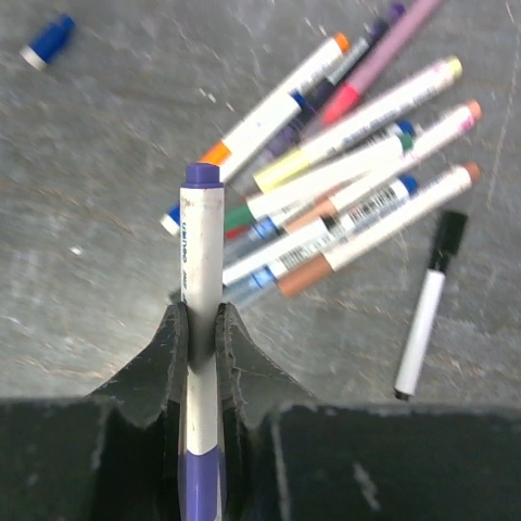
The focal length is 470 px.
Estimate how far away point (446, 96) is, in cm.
26.2
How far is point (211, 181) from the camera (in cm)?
13.7
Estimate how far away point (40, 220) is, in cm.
31.8
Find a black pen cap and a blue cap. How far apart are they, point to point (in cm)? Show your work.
Black pen cap: pixel (449, 232), depth ≈ 24.5 cm
Blue cap: pixel (50, 42), depth ≈ 31.8 cm
Difference across the image ≈ 27.0 cm
Depth difference = 31.8 - 24.5 = 7.3 cm
Total distance = √(difference across the image² + depth difference²) = √(27.0² + 7.3²) = 28.0 cm
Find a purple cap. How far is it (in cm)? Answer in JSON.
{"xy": [203, 176], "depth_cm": 13.6}
